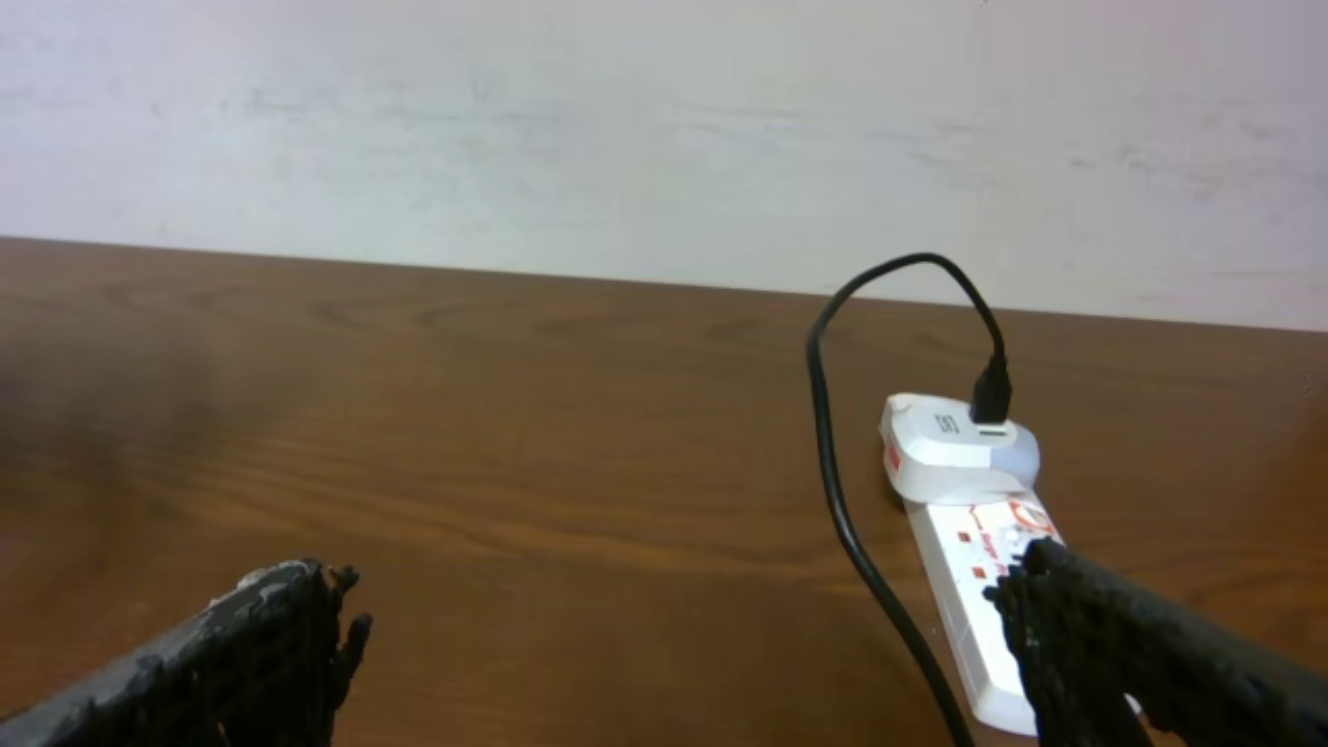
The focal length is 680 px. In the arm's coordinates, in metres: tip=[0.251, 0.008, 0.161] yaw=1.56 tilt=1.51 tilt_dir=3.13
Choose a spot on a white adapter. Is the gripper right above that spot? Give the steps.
White adapter: at (961, 465)
Going straight down, the gripper lands: below the image
Offset right in the image ≈ 0.145 m
Offset up in the image ≈ 0.193 m
Image right, in the arm's axes = (cos(yaw), sin(yaw)) = (cos(1.56), sin(1.56)) = (0.011, 1.000)
Image up, in the arm's axes = (-sin(yaw), cos(yaw)) = (-1.000, 0.011)
Move = offset right * image right + offset up * image up = 0.145 * (0.011, 1.000) + 0.193 * (-1.000, 0.011) = (-0.191, 0.147) m
New position = tip + move = (0.251, 0.008) + (-0.191, 0.147) = (0.060, 0.155) m
Length of the move = sqrt((-0.191)^2 + 0.147^2) = 0.241 m
Lined up (within 0.02 m)? 0.241 >= 0.02, so no
